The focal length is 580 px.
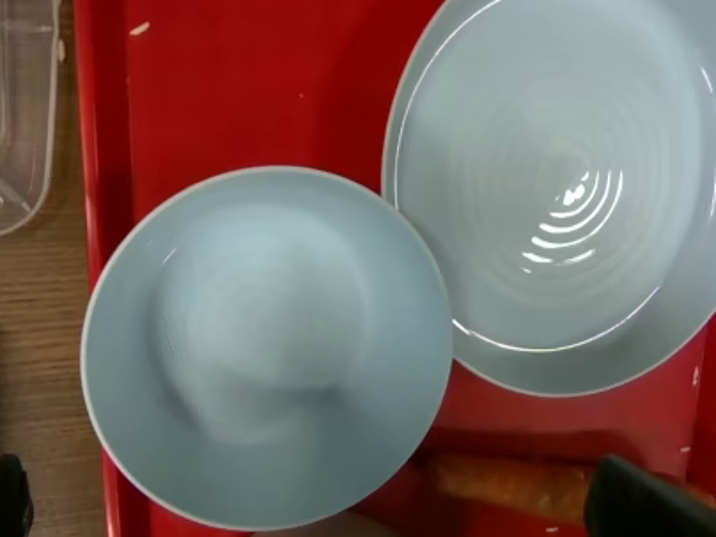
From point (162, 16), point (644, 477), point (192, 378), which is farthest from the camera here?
point (192, 378)

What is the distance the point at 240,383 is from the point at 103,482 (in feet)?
0.216

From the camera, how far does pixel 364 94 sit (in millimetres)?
225

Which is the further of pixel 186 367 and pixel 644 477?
pixel 186 367

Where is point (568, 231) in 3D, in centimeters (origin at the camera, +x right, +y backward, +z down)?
(9.2, -26.2, -1.6)

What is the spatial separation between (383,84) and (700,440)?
24.3 centimetres

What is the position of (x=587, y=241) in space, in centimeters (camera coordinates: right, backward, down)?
(10.2, -26.6, -1.2)

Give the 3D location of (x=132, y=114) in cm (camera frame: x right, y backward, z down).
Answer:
(-8.0, -19.8, -5.4)

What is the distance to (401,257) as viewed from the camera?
0.199 meters

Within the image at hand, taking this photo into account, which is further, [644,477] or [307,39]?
[307,39]

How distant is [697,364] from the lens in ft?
0.987

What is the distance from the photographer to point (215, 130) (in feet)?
0.683

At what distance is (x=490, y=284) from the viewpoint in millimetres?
253

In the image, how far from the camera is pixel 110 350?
0.177 meters

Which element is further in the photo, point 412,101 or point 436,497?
point 436,497

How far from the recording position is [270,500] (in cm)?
19.8

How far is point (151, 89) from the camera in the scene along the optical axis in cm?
19.9

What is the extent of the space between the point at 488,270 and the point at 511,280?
1.3 centimetres

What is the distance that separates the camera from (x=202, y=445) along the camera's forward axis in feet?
0.701

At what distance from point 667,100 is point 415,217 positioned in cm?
13.1

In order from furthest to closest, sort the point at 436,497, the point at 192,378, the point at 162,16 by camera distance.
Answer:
the point at 436,497 > the point at 192,378 > the point at 162,16

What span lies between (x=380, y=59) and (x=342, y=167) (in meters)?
0.044

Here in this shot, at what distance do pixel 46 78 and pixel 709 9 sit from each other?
0.857 feet
